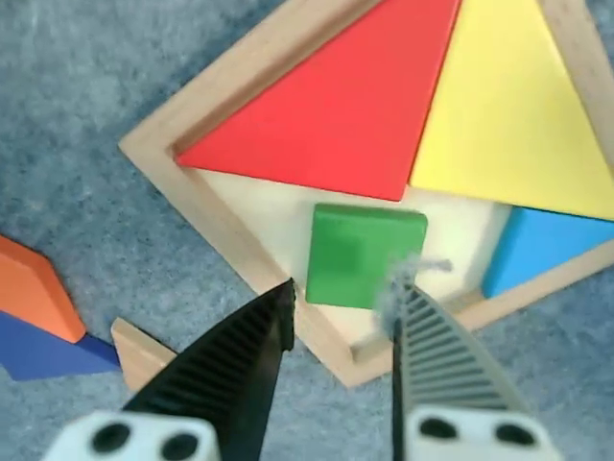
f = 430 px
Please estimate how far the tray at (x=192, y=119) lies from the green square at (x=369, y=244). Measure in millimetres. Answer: Approx. 65 millimetres
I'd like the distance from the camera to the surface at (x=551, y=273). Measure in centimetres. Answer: Approx. 14.1 centimetres
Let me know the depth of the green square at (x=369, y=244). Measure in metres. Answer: Approx. 0.138 metres
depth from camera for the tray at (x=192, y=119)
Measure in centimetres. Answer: Approx. 12.3 centimetres
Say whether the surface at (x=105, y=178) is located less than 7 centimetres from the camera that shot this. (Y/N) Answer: N
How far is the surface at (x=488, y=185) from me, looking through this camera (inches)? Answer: Approx. 5.0 inches
